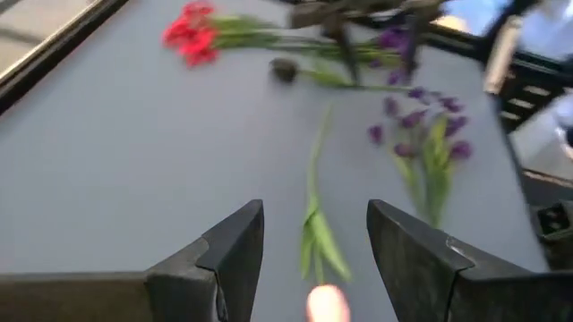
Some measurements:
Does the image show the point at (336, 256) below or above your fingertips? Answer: below
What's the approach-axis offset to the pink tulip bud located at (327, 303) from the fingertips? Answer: 5.0 in
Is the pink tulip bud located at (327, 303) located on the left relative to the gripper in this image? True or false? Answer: false
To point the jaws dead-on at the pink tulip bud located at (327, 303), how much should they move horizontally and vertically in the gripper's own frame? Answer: 1.1 in to the right, 6.8 in down
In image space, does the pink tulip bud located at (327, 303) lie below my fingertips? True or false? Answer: true
